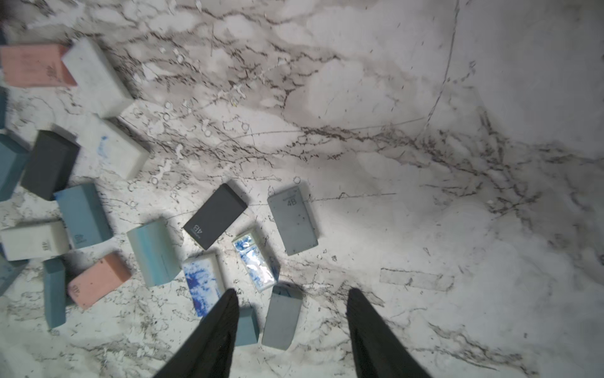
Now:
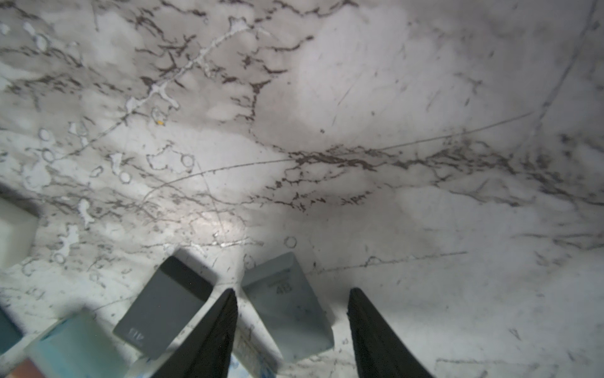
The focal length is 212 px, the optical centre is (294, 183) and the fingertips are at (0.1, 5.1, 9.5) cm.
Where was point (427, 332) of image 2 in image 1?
[374, 247]
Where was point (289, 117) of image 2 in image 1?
[303, 108]
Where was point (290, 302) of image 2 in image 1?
[294, 211]
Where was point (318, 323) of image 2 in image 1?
[309, 226]
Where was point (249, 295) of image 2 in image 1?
[271, 206]
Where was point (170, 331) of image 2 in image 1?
[218, 229]
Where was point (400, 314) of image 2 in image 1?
[359, 233]
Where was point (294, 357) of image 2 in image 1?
[293, 250]
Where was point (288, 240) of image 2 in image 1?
[295, 178]
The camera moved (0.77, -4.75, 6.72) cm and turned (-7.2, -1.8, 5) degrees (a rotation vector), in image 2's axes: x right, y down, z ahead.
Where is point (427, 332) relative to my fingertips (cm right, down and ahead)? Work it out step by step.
Same point in image 1: (374, 247)
Lens distortion: small
Corrected for the turn = (374, 247) rotated by (7.2, 1.8, -5) degrees = (383, 212)
Shift in y = 212 - 332 = -120 px
Pixels from centre = 212 - 183 = 29 px
Depth = (focal length * move down - pixels from centre * move ahead) / shift = (212 * (-4.75) - 29 * 6.72) / (-120) = (-1007 - 194.88) / (-120) = -1201.88 / (-120) = 10.0 cm
Right of the camera ≈ 6.3 cm
Down from the camera ≈ 6.6 cm
From the fingertips = (right, down, depth) - fingertips = (6.3, 6.6, 10.0) - (0.1, 5.1, 9.5) = (6.2, 1.5, 0.5) cm
If I closed now, would that point be between the fingertips? no
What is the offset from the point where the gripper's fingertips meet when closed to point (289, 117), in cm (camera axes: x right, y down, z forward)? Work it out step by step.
Same point in image 1: (303, 108)
Lens distortion: small, but non-square pixels can throw off triangulation
Depth by eye ≈ 8.1 cm
Right of the camera = (x - centre x) * depth / focal length = (289 - 294) * 8.1 / 212 = -0.2 cm
Down from the camera = (y - centre y) * depth / focal length = (117 - 183) * 8.1 / 212 = -2.5 cm
From the fingertips = (right, down, depth) - fingertips = (-0.2, -2.5, 8.1) - (0.1, 5.1, 9.5) = (-0.3, -7.6, -1.4) cm
If I closed now, would that point be between the fingertips? no
